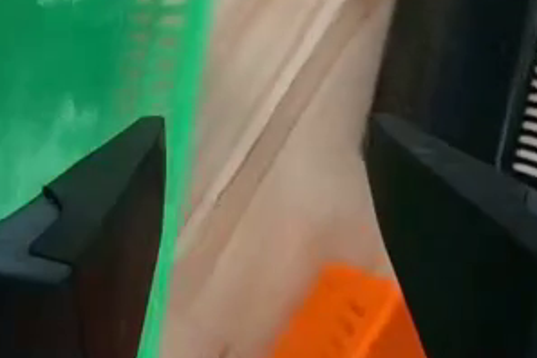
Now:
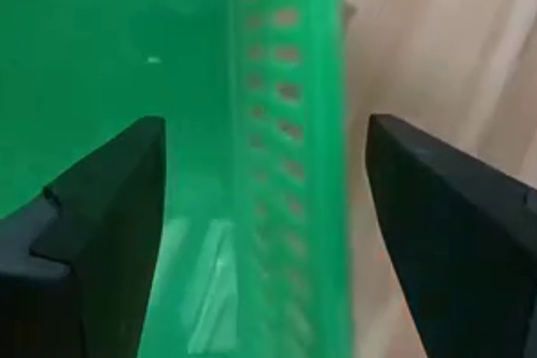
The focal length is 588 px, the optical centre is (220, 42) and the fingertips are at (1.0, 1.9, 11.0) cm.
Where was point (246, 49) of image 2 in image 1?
[129, 53]
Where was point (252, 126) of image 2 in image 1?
[124, 105]
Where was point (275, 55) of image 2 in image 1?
[154, 64]
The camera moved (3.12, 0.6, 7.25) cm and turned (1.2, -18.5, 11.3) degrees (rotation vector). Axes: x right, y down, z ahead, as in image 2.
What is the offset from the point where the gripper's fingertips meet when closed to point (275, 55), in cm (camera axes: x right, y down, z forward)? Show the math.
Match in image 1: (154, 64)
Lens distortion: small
Corrected for the turn = (154, 64) rotated by (-1.2, 18.5, -11.3) degrees = (352, 71)
Parallax in x = 352 - 275 = 77 px
Pixels from centre = 352 - 220 = 132 px
Depth = (focal length · move right - pixels from centre · move ahead) / parallax = (588 · 3.12 - 132 · 7.25) / 77 = (1834.56 - 957) / 77 = 877.56 / 77 = 11.4 cm
Right of the camera = (x - centre x) · depth / focal length = (275 - 220) · 11.4 / 588 = 1.1 cm
Down from the camera = (y - centre y) · depth / focal length = (55 - 42) · 11.4 / 588 = 0.3 cm
Offset = (right, down, depth) - fingertips = (1.1, 0.3, 11.4) - (1.0, 1.9, 11.0) = (0.1, -1.6, 0.4) cm
Is that point where the fingertips would close? maybe
